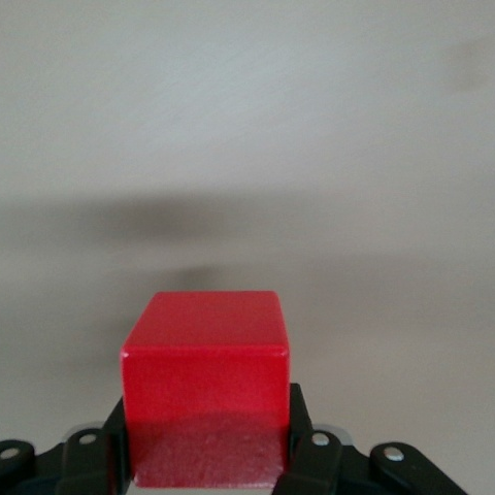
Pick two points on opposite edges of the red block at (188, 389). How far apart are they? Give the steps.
Real size ≈ 5.1 cm
Endpoints: (124, 389), (288, 389)
Size in the image = 288 - 124 = 164 px
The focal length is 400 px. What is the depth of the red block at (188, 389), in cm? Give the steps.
Depth = focal length · real size / size in the image = 400 · 5.1 / 164 = 12.4 cm
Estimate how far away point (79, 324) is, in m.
0.256
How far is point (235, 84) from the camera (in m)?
0.232
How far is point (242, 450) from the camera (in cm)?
12.6
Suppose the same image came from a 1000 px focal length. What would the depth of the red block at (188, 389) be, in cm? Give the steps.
Depth = focal length · real size / size in the image = 1000 · 5.1 / 164 = 31.1 cm
